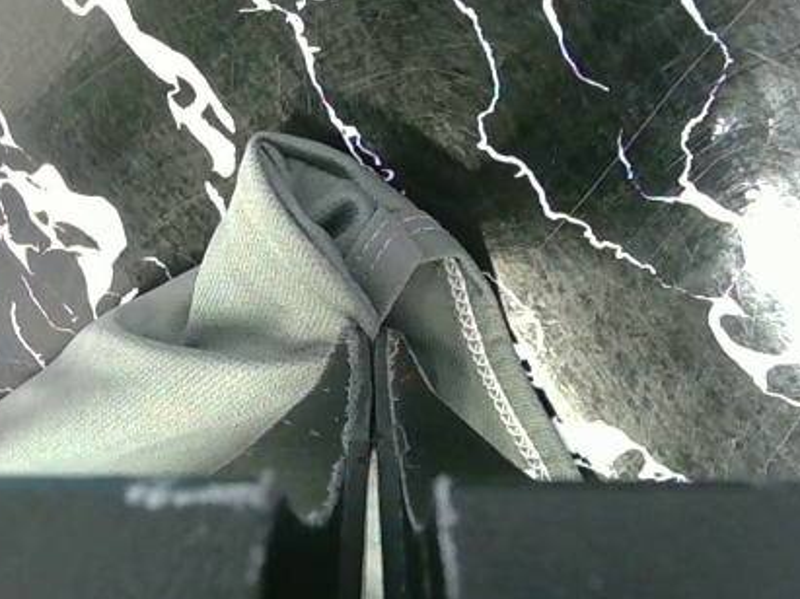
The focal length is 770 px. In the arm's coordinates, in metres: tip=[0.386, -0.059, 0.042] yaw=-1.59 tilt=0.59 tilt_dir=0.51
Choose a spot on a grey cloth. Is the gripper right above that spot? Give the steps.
Grey cloth: pixel (185, 372)
Spot straight below the gripper: (385, 330)
Error right in the image ~ -0.054 m
Error up in the image ~ -0.023 m
Image right, in the arm's axes = (cos(yaw), sin(yaw)) = (cos(-1.59), sin(-1.59)) = (-0.019, -1.000)
Image up, in the arm's axes = (-sin(yaw), cos(yaw)) = (1.000, -0.019)
Move = error right * image right + error up * image up = -0.054 * (-0.019, -1.000) + (-0.023) * (1.000, -0.019) = (-0.022, 0.054) m
Goal = tip + move = (0.386, -0.059) + (-0.022, 0.054) = (0.364, -0.005) m
Length of the move = sqrt((-0.022)**2 + 0.054**2) = 0.058 m
Lined up (within 0.02 m)? 0.058 >= 0.02, so no
